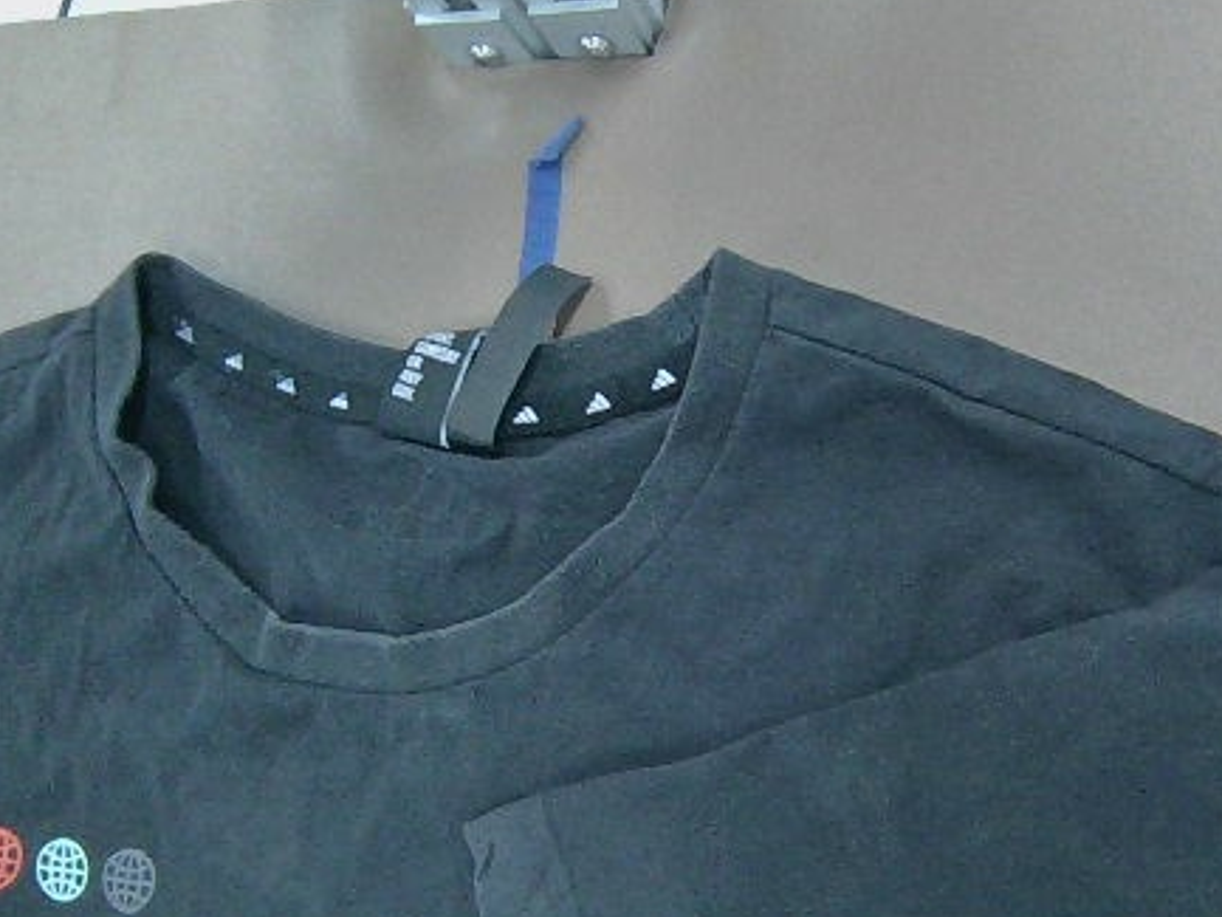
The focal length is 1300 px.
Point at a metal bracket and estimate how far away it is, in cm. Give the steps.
Position in the image: (486, 12)
Edges: (413, 15), (664, 15)
Apparent size = 664 - 413 = 251 px
True size ~ 6.8 cm
Distance = focal length * true size / apparent size = 1300 * 6.8 / 251 = 35.2 cm
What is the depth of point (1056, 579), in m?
0.30
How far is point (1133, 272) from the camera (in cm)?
30.9
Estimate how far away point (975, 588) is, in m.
0.31
